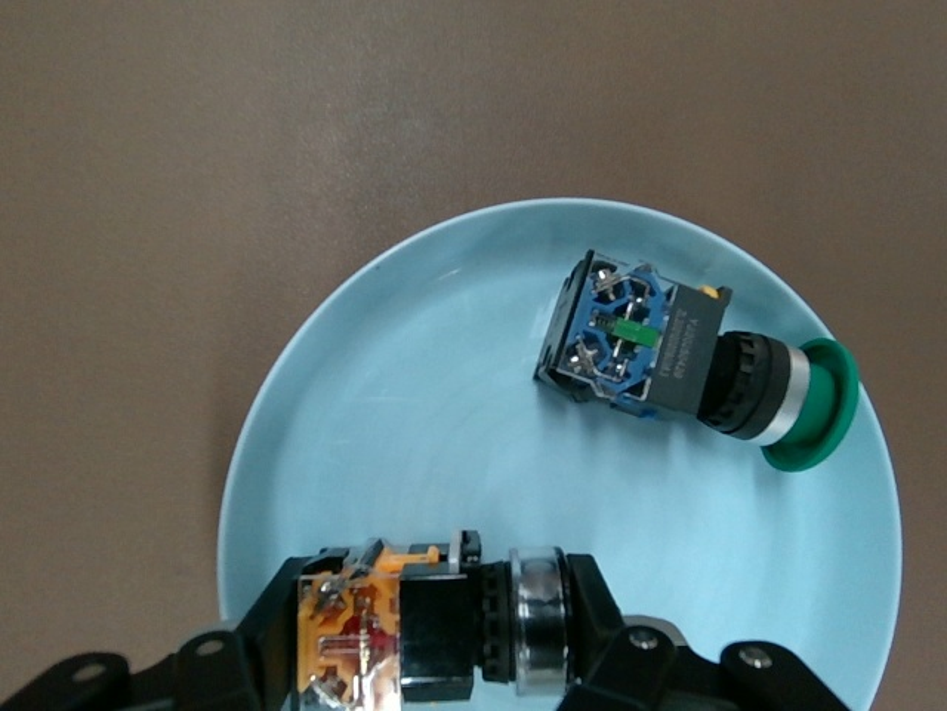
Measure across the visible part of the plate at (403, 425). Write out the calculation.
Real size ≈ 17.5 cm
Edge pixels: (262, 387), (893, 478)
Apparent size = √((893 - 262)² + (478 - 387)²) = 638 px
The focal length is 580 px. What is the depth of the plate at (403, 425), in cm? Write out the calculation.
Distance from the camera = focal length × real size / apparent size = 580 × 17.5 / 638 = 15.9 cm
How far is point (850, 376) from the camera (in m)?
0.146
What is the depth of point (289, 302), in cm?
16.7
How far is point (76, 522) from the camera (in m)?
0.155
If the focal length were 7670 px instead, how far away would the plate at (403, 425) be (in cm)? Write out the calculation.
Distance from the camera = focal length × real size / apparent size = 7670 × 17.5 / 638 = 210.4 cm
